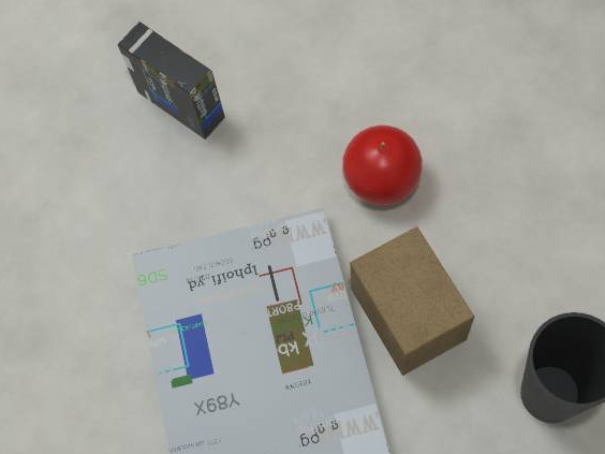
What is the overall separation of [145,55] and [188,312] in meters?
0.218

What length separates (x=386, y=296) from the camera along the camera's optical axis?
0.771 metres

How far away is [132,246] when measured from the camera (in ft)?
2.871

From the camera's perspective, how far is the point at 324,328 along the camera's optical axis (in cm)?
81.6

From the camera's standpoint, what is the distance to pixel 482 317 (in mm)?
833

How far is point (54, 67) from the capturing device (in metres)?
0.946

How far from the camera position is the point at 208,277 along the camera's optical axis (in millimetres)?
838

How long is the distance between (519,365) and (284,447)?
0.202 meters

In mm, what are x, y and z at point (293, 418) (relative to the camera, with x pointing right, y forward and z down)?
(-7, 791, 150)

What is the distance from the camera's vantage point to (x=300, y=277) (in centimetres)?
83.4

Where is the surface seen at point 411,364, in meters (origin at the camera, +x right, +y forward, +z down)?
(0.086, 0.795, 0.109)

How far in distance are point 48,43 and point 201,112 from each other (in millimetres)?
191

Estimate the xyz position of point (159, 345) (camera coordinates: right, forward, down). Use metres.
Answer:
(-0.116, 0.820, 0.096)

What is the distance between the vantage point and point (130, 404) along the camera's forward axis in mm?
824

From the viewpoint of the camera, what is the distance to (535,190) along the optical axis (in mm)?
871

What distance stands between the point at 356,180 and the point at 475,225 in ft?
0.374
